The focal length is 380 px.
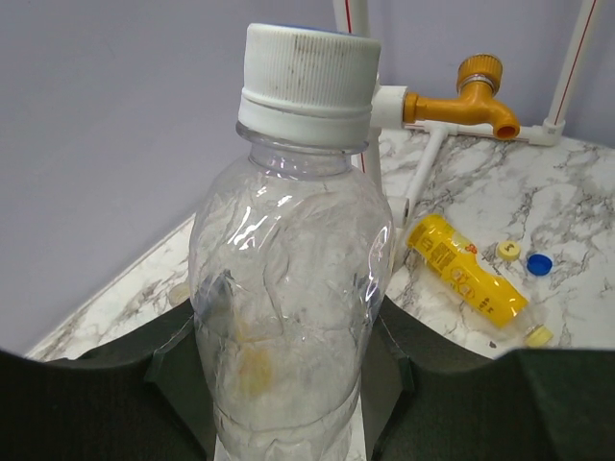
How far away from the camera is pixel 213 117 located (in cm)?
72.2

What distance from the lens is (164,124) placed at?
2.145ft

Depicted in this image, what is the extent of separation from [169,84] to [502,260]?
1.983 ft

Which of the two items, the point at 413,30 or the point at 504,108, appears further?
the point at 413,30

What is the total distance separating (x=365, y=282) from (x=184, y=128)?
0.673m

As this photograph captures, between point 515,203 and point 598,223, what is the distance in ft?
0.383

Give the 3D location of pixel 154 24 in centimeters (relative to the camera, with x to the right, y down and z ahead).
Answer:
(-24.2, -32.6, 57.6)

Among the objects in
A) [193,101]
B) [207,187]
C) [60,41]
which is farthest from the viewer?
[207,187]

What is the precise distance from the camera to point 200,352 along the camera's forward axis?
0.307 ft

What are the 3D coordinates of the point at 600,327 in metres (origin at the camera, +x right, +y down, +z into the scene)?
(0.364, 0.117, 0.468)

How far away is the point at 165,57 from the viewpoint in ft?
1.995

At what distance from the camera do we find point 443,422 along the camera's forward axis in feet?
0.167

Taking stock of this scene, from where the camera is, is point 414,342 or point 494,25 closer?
point 414,342

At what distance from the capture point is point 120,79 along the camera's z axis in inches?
22.49

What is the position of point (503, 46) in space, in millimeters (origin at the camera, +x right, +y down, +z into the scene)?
(362, -355, 700)

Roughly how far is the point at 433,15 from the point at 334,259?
83.7 centimetres

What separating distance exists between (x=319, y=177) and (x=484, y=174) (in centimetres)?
67.6

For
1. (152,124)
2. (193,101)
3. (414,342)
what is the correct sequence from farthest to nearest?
1. (193,101)
2. (152,124)
3. (414,342)

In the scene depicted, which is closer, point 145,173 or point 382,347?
point 382,347

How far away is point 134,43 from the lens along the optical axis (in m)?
0.565

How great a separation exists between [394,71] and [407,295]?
603mm

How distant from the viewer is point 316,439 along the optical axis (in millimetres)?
99

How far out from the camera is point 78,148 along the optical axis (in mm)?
566
